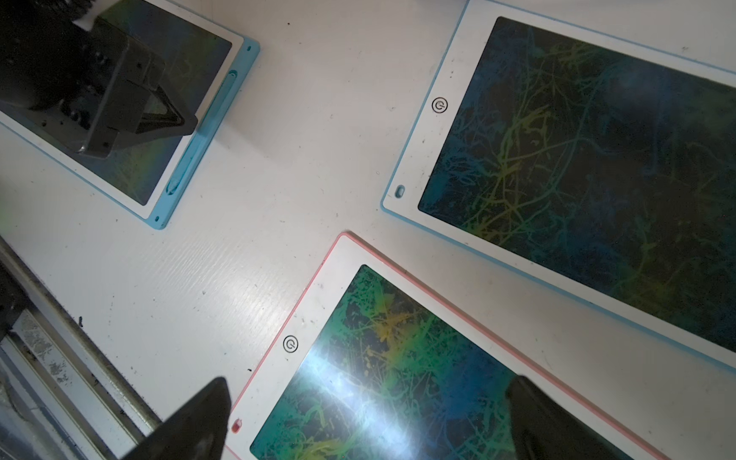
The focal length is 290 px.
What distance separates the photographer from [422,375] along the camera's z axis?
21.2cm

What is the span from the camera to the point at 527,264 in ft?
0.704

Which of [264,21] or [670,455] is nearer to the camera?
[670,455]

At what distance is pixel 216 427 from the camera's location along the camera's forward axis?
8.8 cm

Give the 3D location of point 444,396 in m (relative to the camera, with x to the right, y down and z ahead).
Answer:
(0.056, 0.114, 0.209)

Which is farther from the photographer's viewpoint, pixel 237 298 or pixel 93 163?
pixel 93 163

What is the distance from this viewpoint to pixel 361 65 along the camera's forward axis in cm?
25.4

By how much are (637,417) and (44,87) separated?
1.395 ft

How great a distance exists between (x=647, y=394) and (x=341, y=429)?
8.40 inches

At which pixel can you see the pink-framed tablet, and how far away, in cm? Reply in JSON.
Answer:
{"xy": [304, 305], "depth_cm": 22.9}

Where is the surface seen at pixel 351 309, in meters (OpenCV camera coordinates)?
(-0.014, 0.059, 0.224)

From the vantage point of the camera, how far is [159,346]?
0.240 metres

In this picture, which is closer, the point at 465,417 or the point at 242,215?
the point at 465,417

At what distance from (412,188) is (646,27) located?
216 mm

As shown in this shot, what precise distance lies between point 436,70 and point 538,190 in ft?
0.406

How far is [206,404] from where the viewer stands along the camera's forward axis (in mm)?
83

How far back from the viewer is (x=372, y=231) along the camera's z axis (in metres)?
0.233

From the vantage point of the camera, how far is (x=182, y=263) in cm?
24.8
